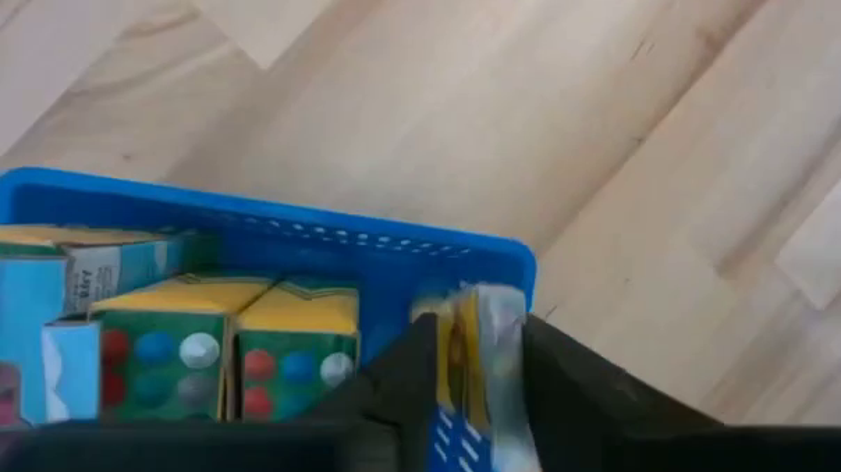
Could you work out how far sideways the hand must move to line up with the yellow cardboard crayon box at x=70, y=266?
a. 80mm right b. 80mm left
b. 80mm left
